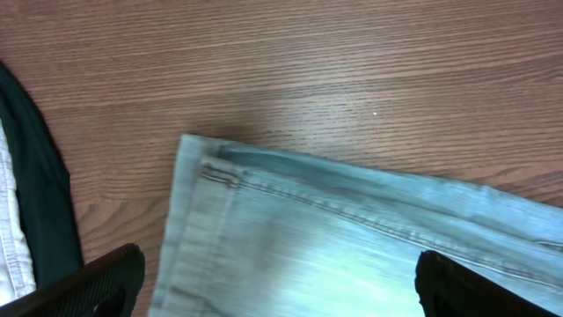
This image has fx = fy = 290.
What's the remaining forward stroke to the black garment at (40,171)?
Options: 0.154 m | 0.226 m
0.154 m
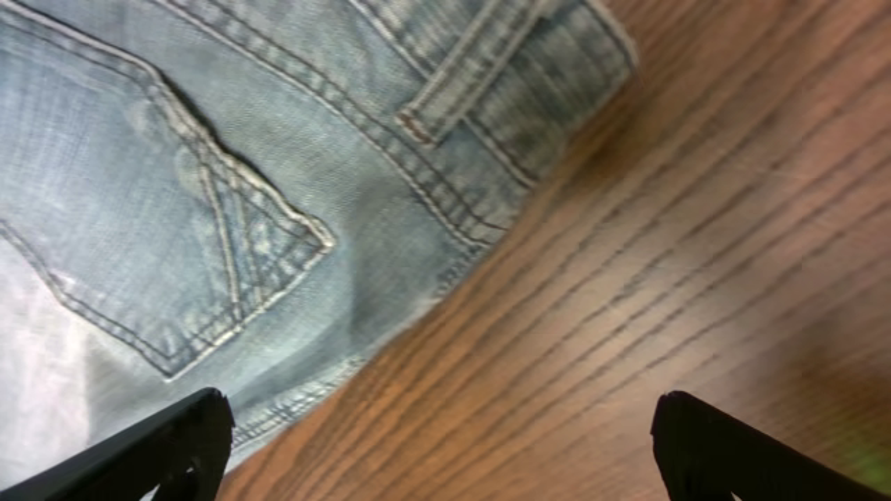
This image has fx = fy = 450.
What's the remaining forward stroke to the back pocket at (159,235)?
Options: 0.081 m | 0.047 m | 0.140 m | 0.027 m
0.081 m
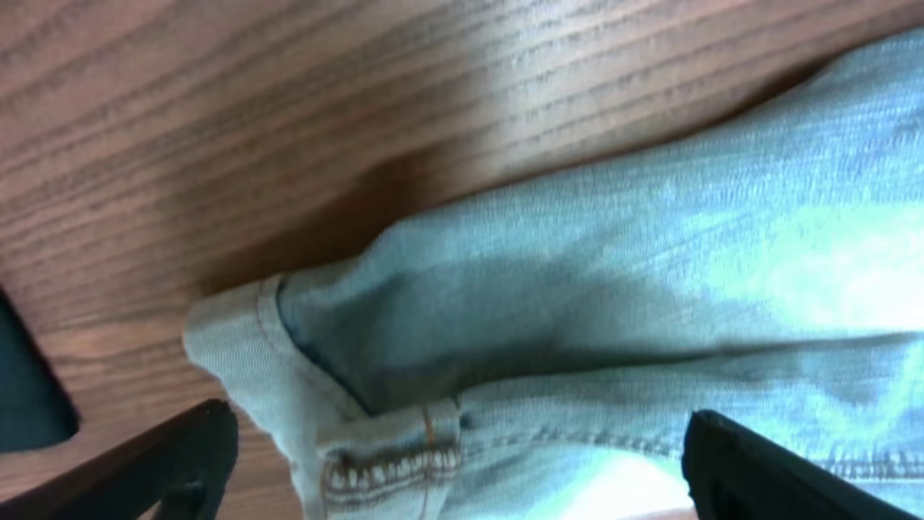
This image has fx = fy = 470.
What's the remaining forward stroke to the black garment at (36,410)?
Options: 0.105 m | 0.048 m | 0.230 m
0.048 m
